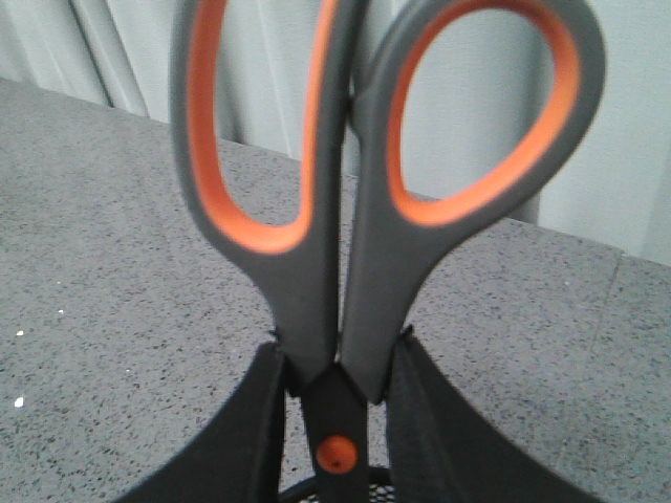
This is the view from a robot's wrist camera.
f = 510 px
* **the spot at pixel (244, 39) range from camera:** 0.468 metres
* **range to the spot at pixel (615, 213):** 0.356 metres
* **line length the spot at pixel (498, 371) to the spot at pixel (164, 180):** 0.345 metres
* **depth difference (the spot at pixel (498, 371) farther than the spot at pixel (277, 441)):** 0.203 metres
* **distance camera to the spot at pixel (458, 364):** 0.301 metres
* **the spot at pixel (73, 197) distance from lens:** 0.474 metres
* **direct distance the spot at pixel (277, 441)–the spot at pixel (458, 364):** 0.227 metres
